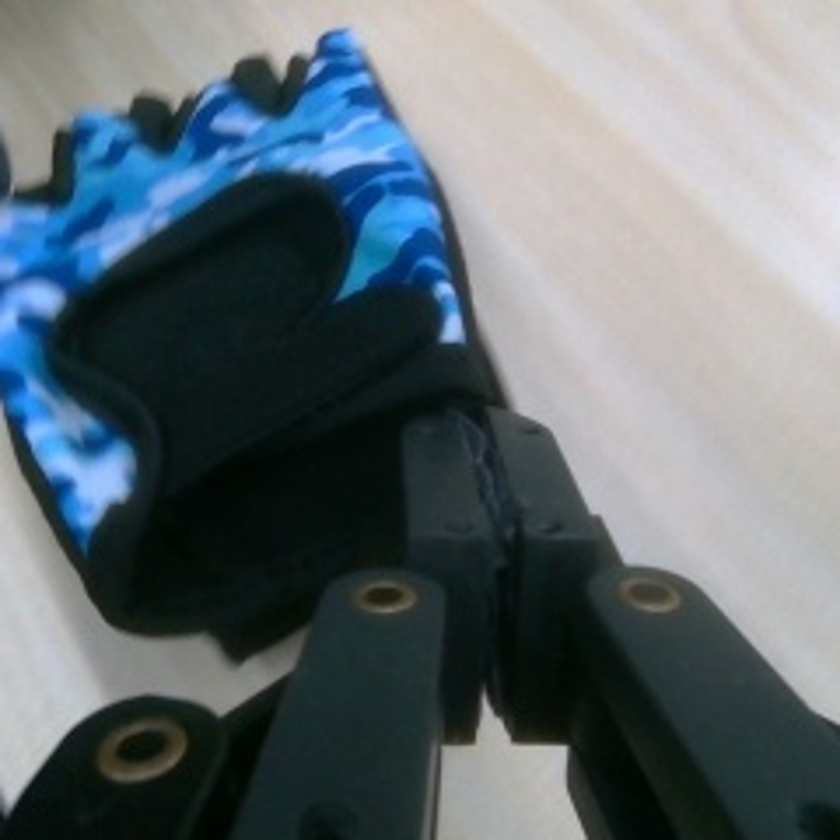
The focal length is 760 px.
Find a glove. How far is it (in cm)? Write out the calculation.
Position in the image: (225, 299)
Edges: (11, 434), (463, 284)
Size in pixels = √((463 − 11)² + (434 − 284)²) = 476 px
Actual size ≈ 8.3 cm
Depth = focal length × actual size ÷ size in pixels = 760 × 8.3 ÷ 476 = 13.3 cm
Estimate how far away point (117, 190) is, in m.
0.152
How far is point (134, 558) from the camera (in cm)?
11.5
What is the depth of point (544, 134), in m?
0.199
